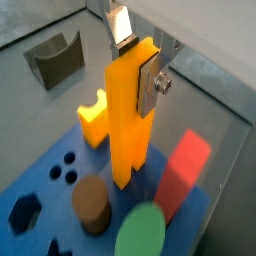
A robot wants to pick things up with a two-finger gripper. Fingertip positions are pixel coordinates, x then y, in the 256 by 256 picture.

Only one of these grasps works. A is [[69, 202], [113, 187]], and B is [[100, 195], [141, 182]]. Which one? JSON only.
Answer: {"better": "A", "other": "finger_hits_object"}

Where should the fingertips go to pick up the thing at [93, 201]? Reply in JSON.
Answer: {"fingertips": [[70, 225], [115, 192]]}

